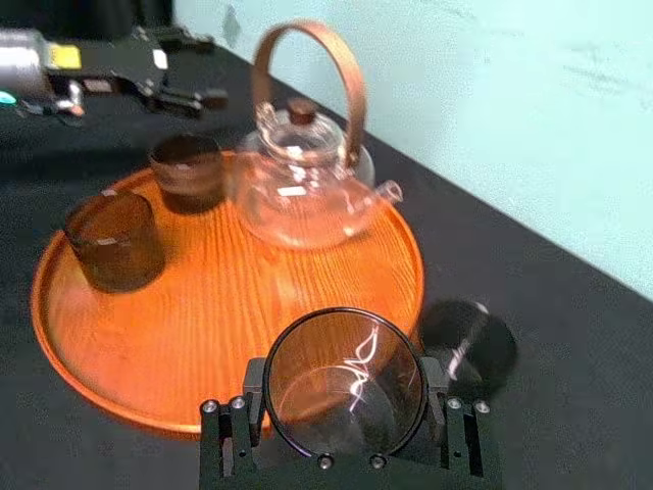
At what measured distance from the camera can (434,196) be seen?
47.1 centimetres

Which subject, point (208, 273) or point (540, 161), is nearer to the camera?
point (208, 273)

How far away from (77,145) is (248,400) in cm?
49.6

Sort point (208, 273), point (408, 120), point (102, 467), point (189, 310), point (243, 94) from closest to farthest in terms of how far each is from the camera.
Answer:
point (102, 467) < point (189, 310) < point (208, 273) < point (408, 120) < point (243, 94)

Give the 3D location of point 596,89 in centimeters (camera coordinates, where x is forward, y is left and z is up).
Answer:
(34.8, -23.4, 14.2)

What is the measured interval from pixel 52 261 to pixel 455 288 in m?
0.357

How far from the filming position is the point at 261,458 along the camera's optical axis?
9.77 inches

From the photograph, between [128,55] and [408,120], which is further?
[408,120]

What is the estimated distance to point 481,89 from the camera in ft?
1.413

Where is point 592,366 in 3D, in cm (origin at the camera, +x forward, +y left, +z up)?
(31.2, -20.7, -9.1)

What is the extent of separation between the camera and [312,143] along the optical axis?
1.153ft

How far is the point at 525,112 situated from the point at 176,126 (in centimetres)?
44.5

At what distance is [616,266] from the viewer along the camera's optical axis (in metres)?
0.396

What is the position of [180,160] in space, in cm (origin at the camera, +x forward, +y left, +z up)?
(42.8, 15.9, 9.7)

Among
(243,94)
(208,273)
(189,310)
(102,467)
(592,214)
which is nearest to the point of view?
(102,467)

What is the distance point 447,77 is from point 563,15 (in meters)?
0.131

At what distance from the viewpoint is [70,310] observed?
317mm

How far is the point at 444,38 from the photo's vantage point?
44.0 cm

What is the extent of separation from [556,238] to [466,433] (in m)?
0.355

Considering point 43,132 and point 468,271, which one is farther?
point 43,132

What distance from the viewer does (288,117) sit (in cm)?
36.9

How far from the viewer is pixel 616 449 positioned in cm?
26.6

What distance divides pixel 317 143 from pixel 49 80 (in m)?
0.238
